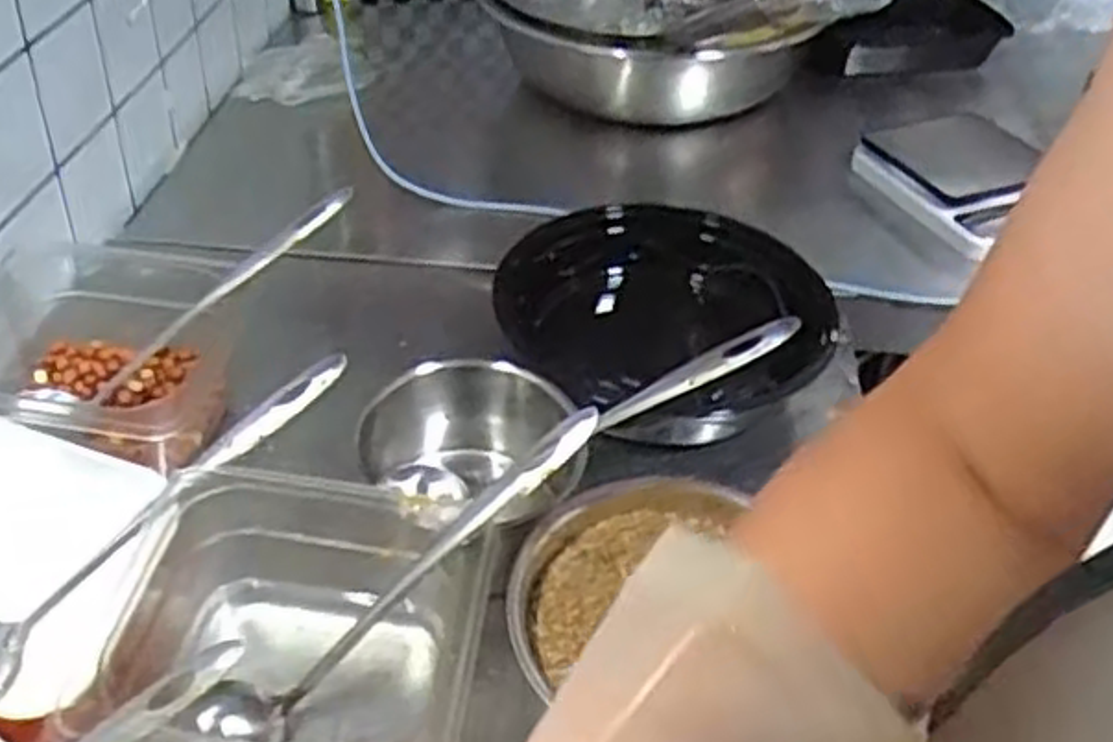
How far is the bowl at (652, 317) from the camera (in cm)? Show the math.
Opposite edges: (495, 319), (840, 319)
Real size ≈ 24.5 cm
Size in pixels = 840 - 495 = 345 px
Focal length ≈ 1090 px
Depth = focal length × real size / size in pixels = 1090 × 24.5 / 345 = 77.4 cm
